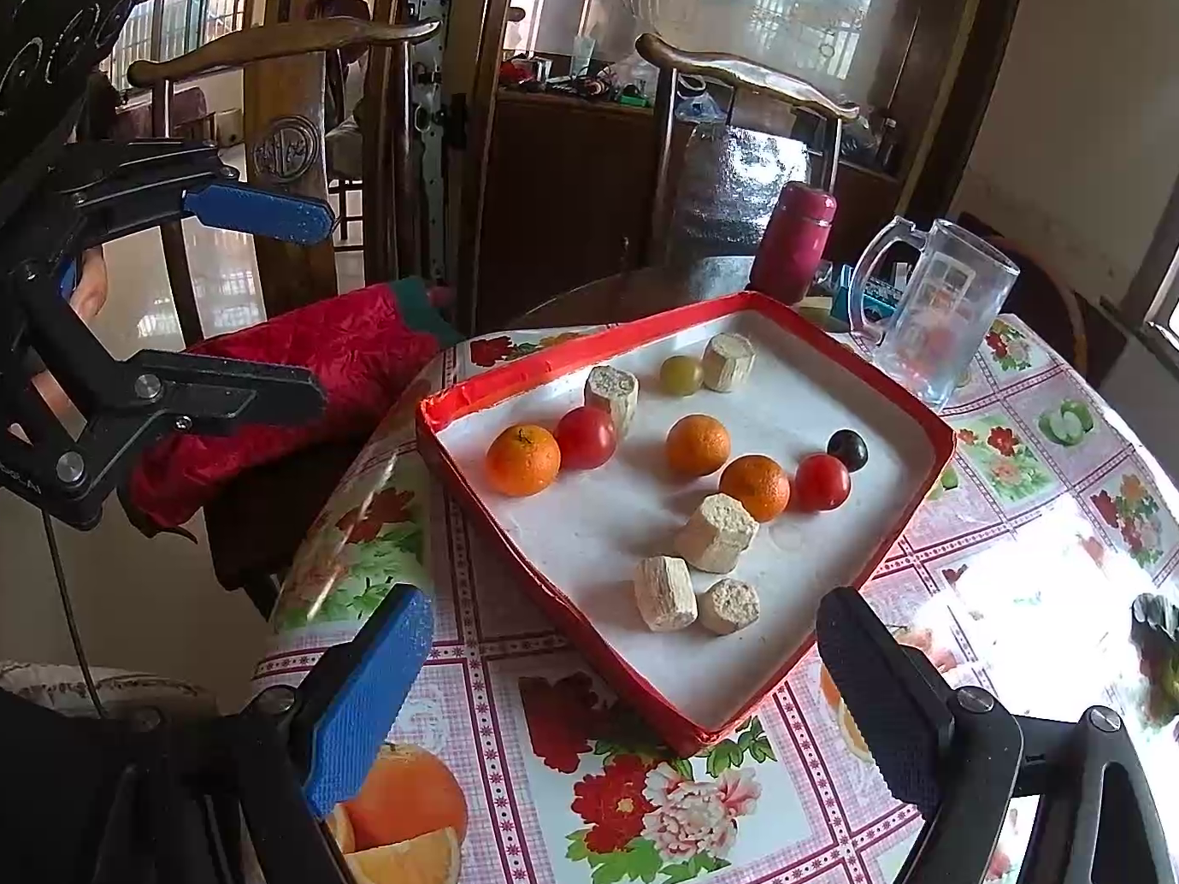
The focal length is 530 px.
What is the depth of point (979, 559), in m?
0.282
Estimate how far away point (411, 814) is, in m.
0.140
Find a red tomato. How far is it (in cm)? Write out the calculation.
Location: (586, 433)
Opposite edges: (578, 407), (593, 467)
Span in pixels = sqrt((593 - 578)**2 + (467 - 407)**2) = 62 px
Physical span ~ 3.1 cm
Depth = focal length * physical span / span in pixels = 530 * 3.1 / 62 = 26.5 cm
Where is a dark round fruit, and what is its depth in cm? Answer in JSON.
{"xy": [843, 444], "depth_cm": 30.3}
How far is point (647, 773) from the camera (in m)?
0.170
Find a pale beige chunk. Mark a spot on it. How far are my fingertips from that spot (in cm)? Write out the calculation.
Where the fingertips would meet: pixel (625, 589), depth ~ 12.9 cm
Pale beige chunk: pixel (667, 603), depth ~ 20.1 cm
Forward = object depth - fingertip depth = 20.1 - 12.9 = 7.2 cm
Right of the fingertips ~ 1.7 cm
Down from the fingertips ~ 2.6 cm
Straight-line distance = sqrt(forward**2 + right**2 + down**2) = sqrt(7.2**2 + 1.7**2 + 2.6**2) = 7.8 cm
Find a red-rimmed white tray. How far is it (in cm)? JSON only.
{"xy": [576, 537], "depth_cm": 24.3}
